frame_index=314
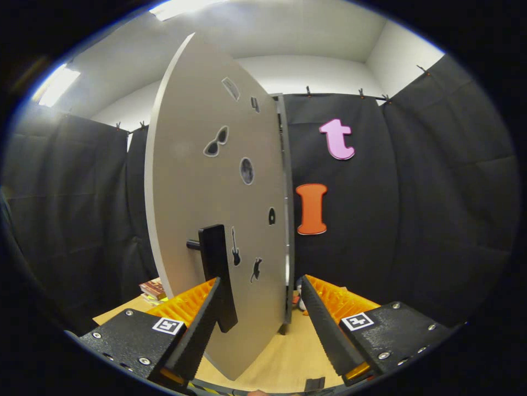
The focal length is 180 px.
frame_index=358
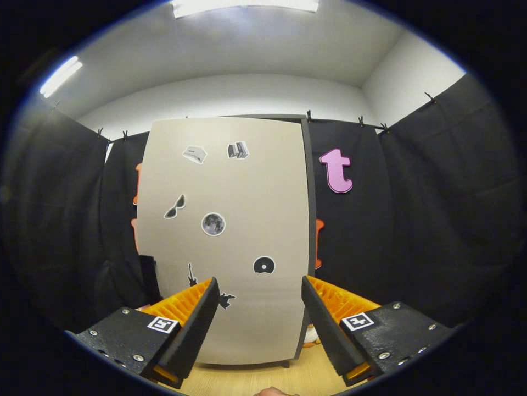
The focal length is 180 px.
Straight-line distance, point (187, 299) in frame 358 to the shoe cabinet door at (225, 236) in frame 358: 213 millimetres.
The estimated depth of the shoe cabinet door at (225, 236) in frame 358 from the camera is 314 millimetres.
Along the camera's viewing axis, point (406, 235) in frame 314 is 721 millimetres out.
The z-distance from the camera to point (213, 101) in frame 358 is 1403 millimetres.
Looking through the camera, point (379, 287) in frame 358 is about 724 millimetres away.
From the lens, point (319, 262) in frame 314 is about 860 millimetres away.
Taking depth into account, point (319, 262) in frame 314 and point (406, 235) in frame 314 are 518 millimetres apart.
